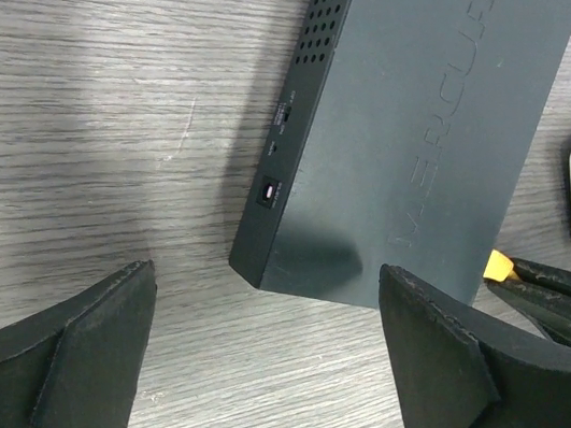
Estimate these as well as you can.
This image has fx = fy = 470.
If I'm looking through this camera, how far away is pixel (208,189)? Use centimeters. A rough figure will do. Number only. 15
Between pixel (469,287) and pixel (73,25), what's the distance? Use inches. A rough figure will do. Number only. 7
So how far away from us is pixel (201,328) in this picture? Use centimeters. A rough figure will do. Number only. 16
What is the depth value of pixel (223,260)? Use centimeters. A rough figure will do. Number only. 16
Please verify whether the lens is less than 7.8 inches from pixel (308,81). yes
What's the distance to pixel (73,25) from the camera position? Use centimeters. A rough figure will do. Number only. 12
